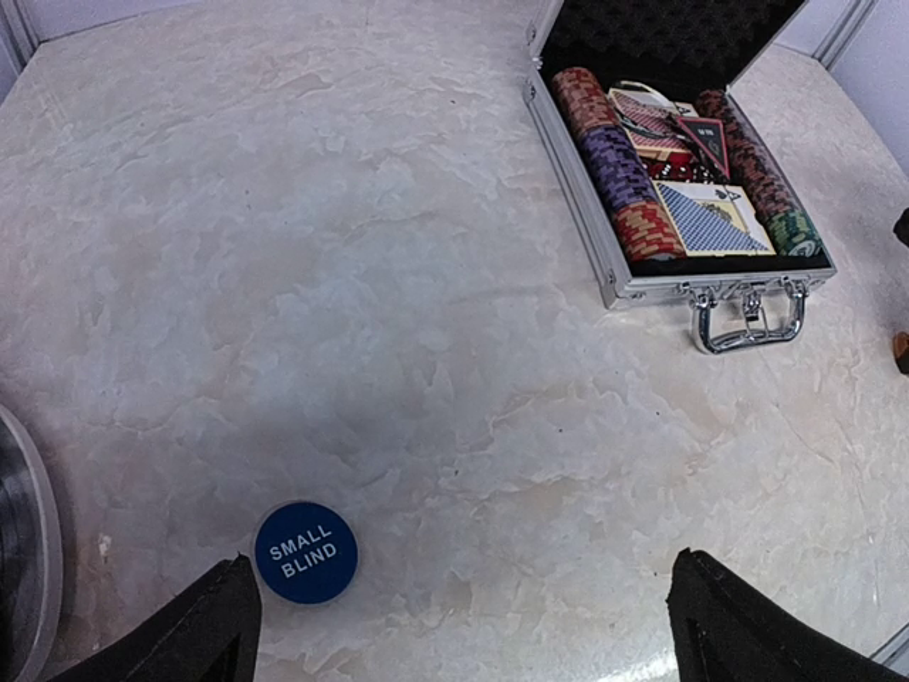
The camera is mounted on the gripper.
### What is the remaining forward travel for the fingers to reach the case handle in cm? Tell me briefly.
20 cm ahead.

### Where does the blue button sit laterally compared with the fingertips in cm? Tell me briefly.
Probably 7 cm to the left.

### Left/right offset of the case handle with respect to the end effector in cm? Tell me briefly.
From here, 20 cm to the right.

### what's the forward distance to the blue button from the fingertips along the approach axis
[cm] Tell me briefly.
9 cm or so.

